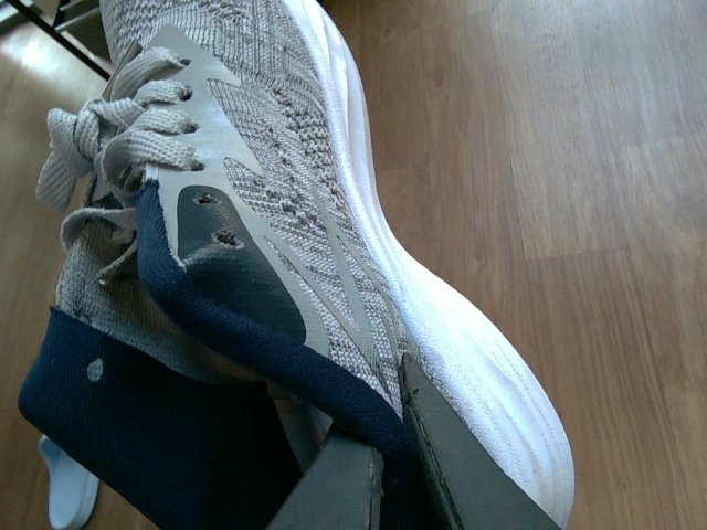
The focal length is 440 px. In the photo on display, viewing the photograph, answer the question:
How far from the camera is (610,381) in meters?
0.466

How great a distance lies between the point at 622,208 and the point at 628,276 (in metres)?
0.085

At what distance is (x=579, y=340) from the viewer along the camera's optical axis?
0.490 meters

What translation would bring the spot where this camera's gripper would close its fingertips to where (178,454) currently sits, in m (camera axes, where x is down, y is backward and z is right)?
(0.020, 0.000, -0.048)

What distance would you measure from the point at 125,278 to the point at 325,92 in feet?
0.292

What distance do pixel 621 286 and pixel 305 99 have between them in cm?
48.0

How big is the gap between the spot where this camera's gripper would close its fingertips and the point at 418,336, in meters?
0.027

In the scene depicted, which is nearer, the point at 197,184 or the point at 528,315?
the point at 197,184

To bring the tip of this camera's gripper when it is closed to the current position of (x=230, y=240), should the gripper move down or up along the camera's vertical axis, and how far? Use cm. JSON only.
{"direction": "up", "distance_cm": 2.8}

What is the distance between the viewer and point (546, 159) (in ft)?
1.870

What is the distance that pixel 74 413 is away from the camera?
9.7 centimetres

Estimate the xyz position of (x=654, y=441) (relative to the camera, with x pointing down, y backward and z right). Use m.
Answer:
(0.171, -0.436, 0.301)

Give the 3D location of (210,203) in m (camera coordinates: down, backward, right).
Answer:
(-0.013, -0.086, -0.028)

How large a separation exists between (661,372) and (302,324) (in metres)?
0.506

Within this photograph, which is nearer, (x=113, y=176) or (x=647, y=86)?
(x=113, y=176)

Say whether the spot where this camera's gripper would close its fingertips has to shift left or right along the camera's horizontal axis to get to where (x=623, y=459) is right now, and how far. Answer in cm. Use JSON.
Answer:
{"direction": "right", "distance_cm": 26.5}

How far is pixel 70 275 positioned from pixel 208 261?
0.161 feet

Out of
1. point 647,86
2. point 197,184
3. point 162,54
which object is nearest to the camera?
point 197,184

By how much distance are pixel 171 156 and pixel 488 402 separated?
10.2 cm

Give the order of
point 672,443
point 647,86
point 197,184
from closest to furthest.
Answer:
point 197,184, point 672,443, point 647,86

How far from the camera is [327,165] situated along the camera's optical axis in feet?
0.431

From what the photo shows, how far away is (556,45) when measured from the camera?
61.5 centimetres

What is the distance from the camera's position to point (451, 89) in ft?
2.147

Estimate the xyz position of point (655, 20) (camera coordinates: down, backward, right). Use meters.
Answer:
(-0.330, -0.575, 0.398)

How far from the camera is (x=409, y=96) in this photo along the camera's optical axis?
678mm

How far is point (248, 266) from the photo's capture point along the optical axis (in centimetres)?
7.8

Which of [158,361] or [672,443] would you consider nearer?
[158,361]
